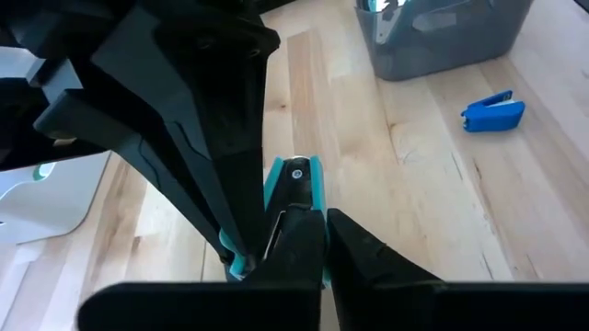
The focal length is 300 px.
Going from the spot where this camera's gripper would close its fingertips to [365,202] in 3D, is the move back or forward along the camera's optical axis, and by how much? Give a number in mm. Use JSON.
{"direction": "forward", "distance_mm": 127}

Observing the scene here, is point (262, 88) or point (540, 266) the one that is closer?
point (262, 88)

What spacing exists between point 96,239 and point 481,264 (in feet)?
1.177

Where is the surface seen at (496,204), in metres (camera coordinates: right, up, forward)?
(0.137, -0.025, 0.204)

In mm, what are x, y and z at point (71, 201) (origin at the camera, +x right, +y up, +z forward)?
(-251, -37, 328)

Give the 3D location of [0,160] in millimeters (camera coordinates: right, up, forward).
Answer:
(-119, 3, 119)

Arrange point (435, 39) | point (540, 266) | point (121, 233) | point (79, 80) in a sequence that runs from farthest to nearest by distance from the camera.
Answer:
point (121, 233) > point (435, 39) > point (540, 266) > point (79, 80)

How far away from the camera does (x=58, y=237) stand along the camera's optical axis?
13.41 inches

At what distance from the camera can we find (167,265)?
270mm

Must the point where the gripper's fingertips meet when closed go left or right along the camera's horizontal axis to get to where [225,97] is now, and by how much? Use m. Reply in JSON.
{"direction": "left", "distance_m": 0.035}

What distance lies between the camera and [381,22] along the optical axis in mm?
235

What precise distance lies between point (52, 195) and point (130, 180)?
7.3 centimetres

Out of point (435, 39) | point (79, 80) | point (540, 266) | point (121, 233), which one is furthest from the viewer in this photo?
point (121, 233)

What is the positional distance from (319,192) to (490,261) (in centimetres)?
14.1

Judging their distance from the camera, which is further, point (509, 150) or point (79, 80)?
point (509, 150)

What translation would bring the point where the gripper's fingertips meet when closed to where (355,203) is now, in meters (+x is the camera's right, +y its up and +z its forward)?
(0.037, -0.009, 0.130)

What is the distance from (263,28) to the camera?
0.107m

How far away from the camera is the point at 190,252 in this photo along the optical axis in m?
0.269

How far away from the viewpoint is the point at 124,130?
0.337ft

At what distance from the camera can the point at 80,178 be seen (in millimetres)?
342

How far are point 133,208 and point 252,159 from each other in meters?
0.272

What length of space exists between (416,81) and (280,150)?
5.74 inches

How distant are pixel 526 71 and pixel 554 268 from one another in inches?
6.44

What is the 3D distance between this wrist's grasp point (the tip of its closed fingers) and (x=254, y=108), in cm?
4.9

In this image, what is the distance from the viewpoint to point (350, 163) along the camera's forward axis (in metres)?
0.261

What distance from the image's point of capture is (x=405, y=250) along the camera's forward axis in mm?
209

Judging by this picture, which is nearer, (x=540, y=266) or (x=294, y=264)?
(x=294, y=264)
